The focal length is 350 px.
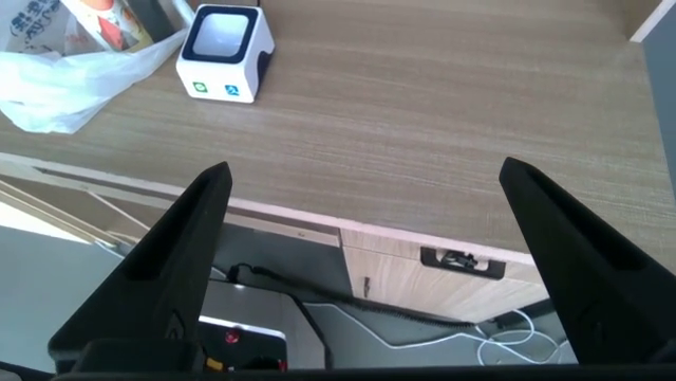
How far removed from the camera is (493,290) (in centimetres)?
59.9

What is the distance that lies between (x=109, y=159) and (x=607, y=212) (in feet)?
2.00

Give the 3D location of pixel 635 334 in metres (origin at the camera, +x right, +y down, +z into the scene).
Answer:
(0.058, 0.028, 0.067)

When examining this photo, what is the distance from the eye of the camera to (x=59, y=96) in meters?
0.45

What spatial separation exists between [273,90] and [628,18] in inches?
21.13

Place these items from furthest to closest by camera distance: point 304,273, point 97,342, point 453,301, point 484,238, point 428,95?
point 304,273 > point 453,301 > point 428,95 > point 484,238 > point 97,342

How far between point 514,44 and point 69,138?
644mm

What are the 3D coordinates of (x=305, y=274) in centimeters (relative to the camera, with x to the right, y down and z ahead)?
(-9.8, 26.4, 106.2)

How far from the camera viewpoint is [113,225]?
1062 millimetres

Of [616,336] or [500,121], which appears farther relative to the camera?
[500,121]

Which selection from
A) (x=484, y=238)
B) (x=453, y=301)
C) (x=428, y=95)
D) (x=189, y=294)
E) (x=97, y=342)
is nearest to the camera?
(x=97, y=342)

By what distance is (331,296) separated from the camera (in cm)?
103.4

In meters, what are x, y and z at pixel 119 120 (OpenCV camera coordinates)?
(-0.302, -0.095, 0.477)

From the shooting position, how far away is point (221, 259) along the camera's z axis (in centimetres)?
109.5

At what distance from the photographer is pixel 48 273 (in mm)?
1141

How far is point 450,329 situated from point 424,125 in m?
0.80

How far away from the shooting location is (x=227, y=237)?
3.693 ft

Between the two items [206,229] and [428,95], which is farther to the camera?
[428,95]

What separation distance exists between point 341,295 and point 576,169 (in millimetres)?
760

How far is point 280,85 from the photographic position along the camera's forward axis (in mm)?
492

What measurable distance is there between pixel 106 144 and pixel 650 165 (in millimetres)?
686

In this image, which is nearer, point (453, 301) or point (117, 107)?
point (117, 107)

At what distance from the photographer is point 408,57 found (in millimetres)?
505
